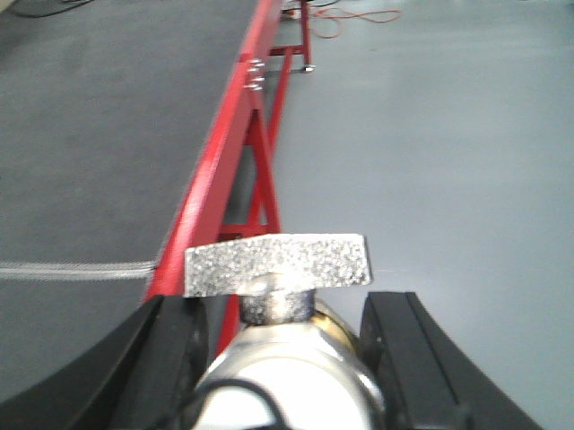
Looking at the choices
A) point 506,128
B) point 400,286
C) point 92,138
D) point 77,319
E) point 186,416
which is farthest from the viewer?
point 506,128

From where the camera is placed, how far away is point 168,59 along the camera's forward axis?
0.94 metres

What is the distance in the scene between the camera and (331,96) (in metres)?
2.62

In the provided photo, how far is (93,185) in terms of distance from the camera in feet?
2.29

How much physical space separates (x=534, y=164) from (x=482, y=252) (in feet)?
1.89

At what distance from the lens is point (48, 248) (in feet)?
1.99

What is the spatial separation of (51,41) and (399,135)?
162.8 centimetres

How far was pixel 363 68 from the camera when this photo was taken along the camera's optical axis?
2.75m

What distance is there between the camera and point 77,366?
0.314ft

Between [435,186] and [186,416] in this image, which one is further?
[435,186]

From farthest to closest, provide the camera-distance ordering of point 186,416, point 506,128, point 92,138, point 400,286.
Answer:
point 506,128, point 400,286, point 92,138, point 186,416

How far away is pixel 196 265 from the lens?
0.15 m

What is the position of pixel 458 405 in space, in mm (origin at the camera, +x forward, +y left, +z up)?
(80, -31, -36)

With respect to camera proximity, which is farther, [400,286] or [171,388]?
[400,286]

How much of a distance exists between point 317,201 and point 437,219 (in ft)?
1.58

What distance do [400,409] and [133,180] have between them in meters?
0.68

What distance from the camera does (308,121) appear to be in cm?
245.8

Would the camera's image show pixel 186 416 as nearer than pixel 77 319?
Yes

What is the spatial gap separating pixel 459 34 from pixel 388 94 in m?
0.71

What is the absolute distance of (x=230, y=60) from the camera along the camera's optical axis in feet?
3.04

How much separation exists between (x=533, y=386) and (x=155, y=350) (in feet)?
4.46

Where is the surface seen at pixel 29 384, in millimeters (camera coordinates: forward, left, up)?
(468, 251, -193)

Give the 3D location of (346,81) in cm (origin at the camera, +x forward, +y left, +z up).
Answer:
(269.5, -41.4, 67.3)
